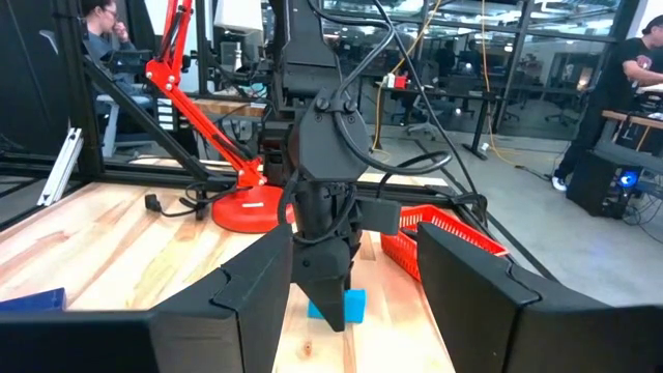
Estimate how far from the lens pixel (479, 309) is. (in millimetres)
71 millimetres
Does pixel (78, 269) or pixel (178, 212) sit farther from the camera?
Pixel (178, 212)
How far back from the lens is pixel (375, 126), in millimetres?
4525 millimetres
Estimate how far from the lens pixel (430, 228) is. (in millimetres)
97 millimetres
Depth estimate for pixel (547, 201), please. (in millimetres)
3141 millimetres
